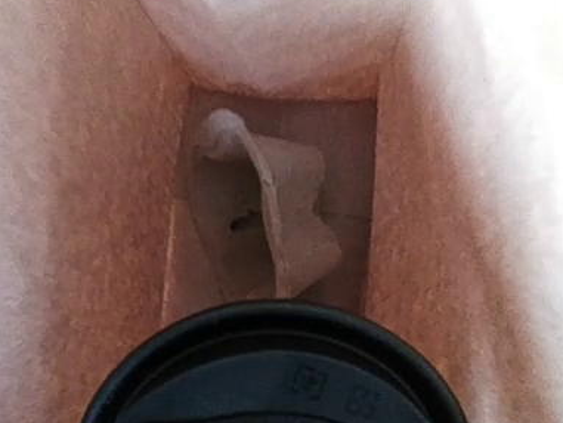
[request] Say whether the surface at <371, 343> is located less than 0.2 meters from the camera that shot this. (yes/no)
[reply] Yes.
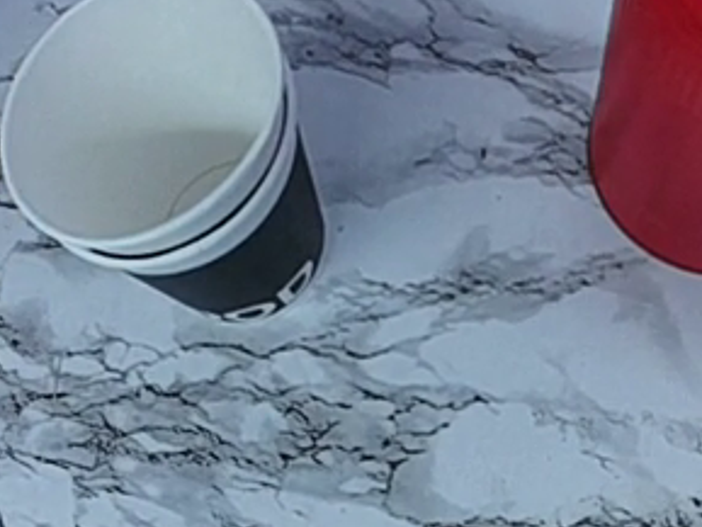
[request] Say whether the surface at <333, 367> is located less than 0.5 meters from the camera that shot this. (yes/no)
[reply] Yes.
